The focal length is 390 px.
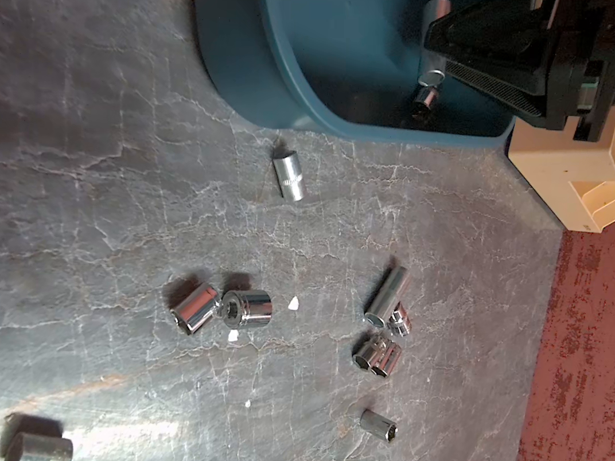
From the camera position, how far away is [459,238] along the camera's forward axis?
41.5cm

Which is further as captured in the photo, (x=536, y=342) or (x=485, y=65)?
(x=536, y=342)

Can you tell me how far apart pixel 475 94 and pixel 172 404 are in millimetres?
296

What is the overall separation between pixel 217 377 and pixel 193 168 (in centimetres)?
10.6

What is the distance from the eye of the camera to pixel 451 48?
253 mm

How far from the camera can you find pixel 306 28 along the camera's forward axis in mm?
231

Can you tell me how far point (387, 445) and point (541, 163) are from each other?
0.336 meters

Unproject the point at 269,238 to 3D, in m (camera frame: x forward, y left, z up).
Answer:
(0.226, 0.023, -0.005)

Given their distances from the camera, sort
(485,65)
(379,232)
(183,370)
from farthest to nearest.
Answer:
(379,232) > (485,65) > (183,370)

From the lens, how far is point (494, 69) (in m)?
0.235

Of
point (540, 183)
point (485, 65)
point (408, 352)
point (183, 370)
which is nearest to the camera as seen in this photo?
point (183, 370)

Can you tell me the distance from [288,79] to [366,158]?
0.513 ft

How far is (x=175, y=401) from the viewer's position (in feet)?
0.608

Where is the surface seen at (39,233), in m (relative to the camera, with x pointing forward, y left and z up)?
(0.139, 0.103, -0.001)

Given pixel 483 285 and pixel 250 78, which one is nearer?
pixel 250 78

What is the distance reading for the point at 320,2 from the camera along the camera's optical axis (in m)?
0.238

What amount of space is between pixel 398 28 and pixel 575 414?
27.23 inches

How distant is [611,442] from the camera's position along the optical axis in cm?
64.4

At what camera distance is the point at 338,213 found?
0.271 meters

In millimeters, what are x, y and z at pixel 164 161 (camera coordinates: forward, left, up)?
(176, 66, 29)

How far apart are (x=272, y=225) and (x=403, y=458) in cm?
28.0

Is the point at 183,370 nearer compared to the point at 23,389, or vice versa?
the point at 23,389

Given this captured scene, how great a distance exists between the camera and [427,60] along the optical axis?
0.913 ft
